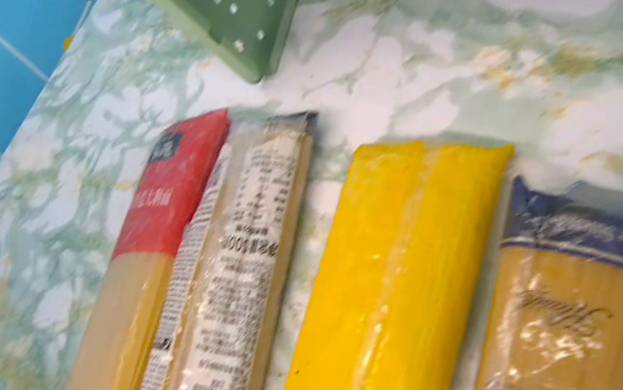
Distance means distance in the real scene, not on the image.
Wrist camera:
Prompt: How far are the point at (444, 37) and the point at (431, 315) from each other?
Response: 16.4 centimeters

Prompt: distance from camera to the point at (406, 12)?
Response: 33.7 centimeters

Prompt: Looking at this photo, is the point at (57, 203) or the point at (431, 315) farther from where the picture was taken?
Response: The point at (57, 203)

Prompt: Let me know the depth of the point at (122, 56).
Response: 52.1 centimeters

